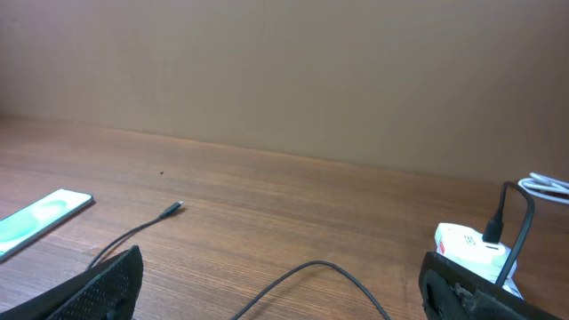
Give the lateral move that would center the gripper on the phone at (30,222). left 0.339 m
From the camera, how far is the phone at (30,222)? 0.383 m
